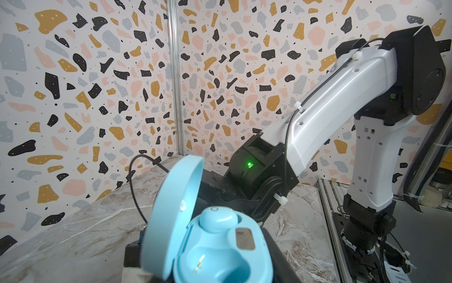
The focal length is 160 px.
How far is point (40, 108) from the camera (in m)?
0.392
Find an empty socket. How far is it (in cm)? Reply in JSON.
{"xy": [215, 257], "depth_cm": 6.8}
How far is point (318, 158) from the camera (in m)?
0.696
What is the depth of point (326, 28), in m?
0.555
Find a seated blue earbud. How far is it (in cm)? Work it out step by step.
Pixel: (217, 217)
Edge pixels: (199, 219), (238, 219)
Apparent span = 238 - 199 = 39 px
Real span ≈ 2.1 cm
Distance from the camera = focal length · real span / apparent span = 160 · 2.1 / 39 = 8.6 cm
